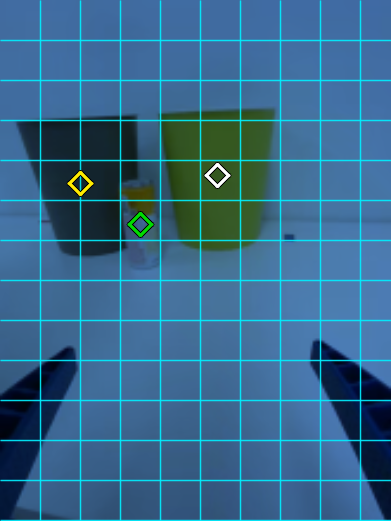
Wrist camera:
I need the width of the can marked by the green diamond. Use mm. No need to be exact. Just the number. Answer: 49
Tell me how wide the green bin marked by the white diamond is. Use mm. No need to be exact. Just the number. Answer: 170
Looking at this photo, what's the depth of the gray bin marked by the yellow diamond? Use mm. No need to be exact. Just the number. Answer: 506
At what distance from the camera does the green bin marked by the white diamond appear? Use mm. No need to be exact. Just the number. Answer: 504
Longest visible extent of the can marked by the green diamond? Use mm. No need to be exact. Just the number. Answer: 138
